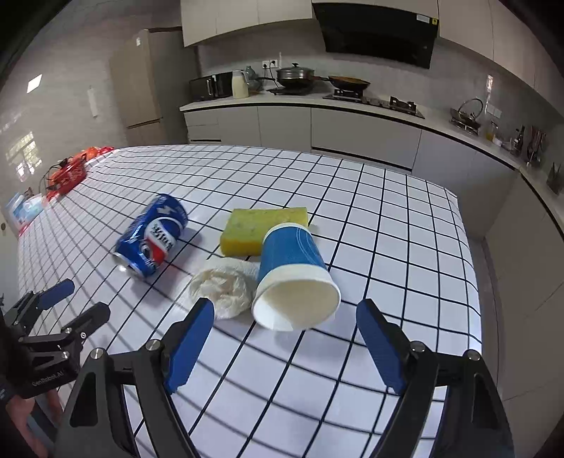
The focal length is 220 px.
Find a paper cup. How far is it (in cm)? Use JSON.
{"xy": [298, 295], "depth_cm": 16.9}
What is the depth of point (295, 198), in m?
0.323
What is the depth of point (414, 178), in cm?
36.2
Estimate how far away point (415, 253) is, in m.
0.237
